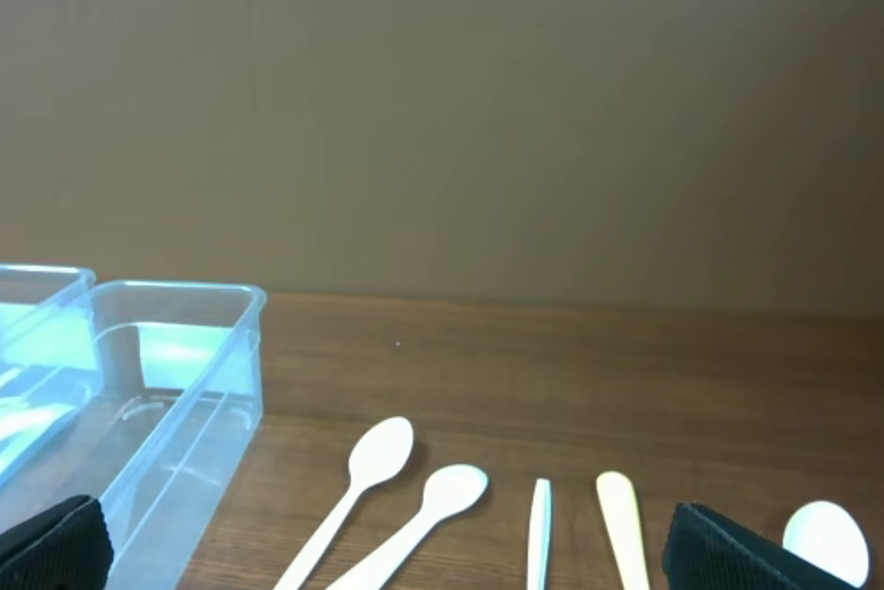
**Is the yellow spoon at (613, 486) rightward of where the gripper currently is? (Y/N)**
Y

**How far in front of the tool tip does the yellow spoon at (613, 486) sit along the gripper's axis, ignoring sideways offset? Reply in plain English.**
The approach depth from the fingertips to the yellow spoon at (613, 486) is about 21.7 centimeters.

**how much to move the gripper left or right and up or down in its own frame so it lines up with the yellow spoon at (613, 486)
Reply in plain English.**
The sideways and vertical offset from the gripper's axis to the yellow spoon at (613, 486) is 14.4 centimeters to the right and 17.9 centimeters down.

